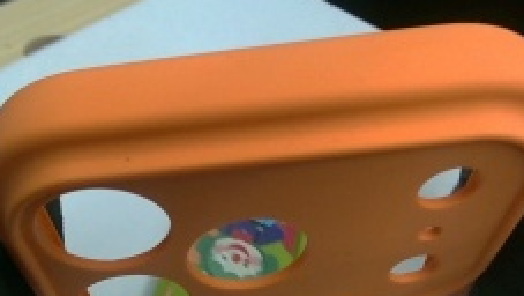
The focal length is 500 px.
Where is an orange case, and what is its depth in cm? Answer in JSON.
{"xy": [298, 132], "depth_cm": 5.7}
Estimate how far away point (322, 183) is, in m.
0.061
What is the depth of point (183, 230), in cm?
6.7
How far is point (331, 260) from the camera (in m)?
0.074
